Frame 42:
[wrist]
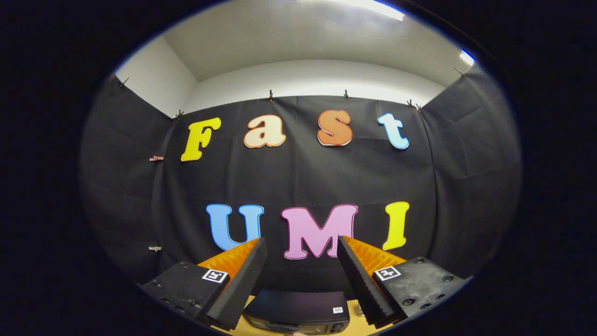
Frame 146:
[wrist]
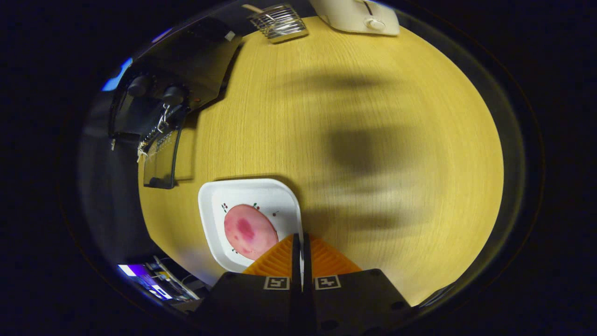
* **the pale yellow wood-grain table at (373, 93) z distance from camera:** 139mm.
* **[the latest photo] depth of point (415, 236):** 113mm.
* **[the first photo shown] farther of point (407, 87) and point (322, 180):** Point (407, 87).
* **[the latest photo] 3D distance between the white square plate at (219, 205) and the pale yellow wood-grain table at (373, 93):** 253mm.
